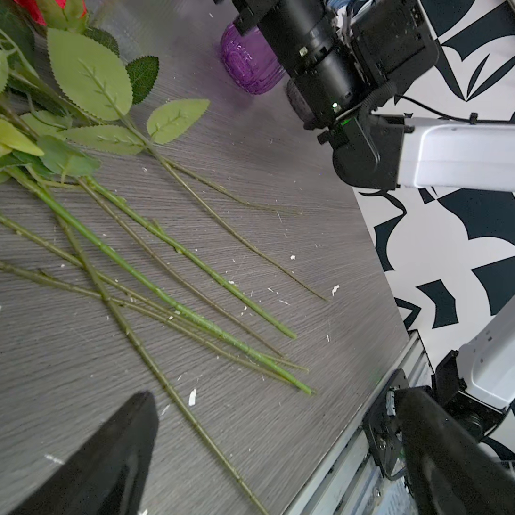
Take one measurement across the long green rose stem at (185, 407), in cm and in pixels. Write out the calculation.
True span ≈ 23.3 cm
Endpoints: (72, 246), (252, 502)
Span in pixels = sqrt((252 - 72)^2 + (502 - 246)^2) = 313 px
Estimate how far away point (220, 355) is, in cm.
28.5
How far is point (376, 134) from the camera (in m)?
0.300
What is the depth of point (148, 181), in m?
0.291
